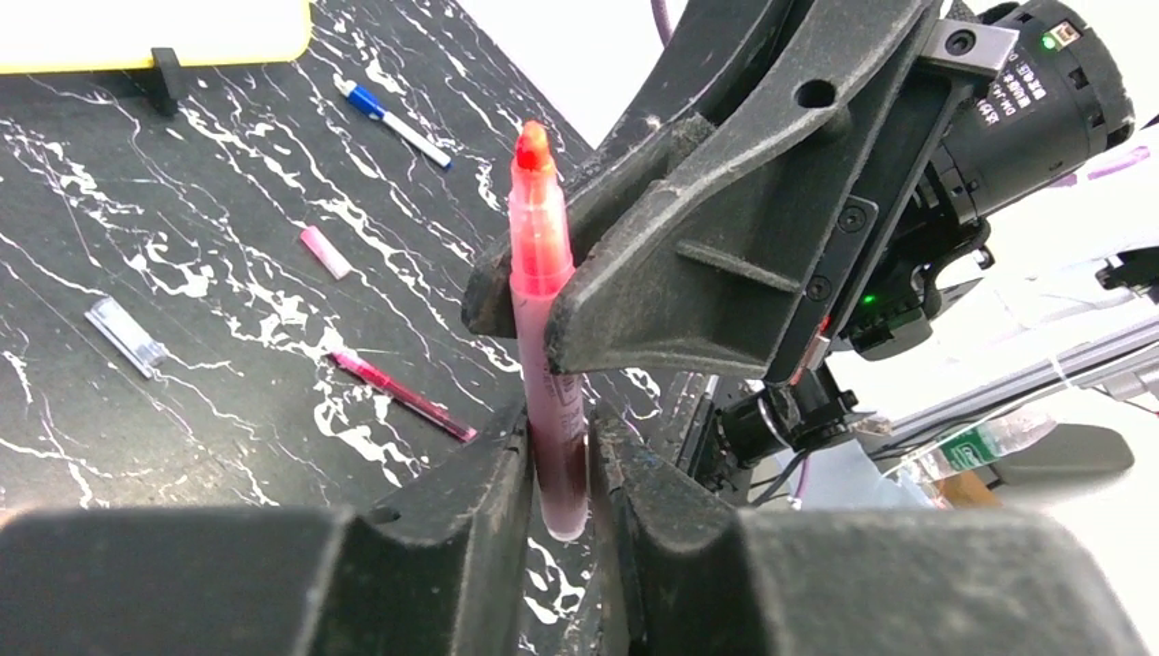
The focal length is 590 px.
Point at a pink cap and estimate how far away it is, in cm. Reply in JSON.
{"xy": [316, 239], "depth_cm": 41.0}
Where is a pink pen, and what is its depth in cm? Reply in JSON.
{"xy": [541, 245], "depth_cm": 8.9}
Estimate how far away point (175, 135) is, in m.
0.383
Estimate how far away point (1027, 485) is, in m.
2.540
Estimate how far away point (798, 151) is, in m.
0.136
